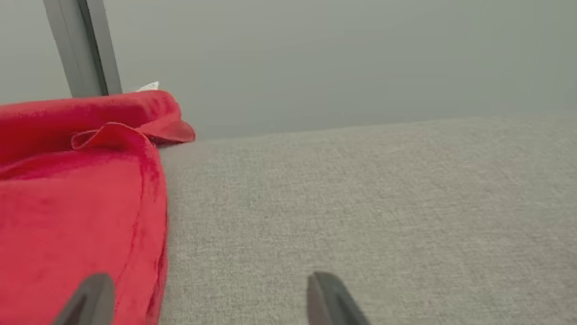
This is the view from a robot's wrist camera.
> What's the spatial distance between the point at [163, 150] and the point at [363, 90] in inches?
15.1 in
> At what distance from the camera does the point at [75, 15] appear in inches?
21.6 in
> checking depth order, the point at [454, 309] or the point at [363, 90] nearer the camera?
the point at [454, 309]
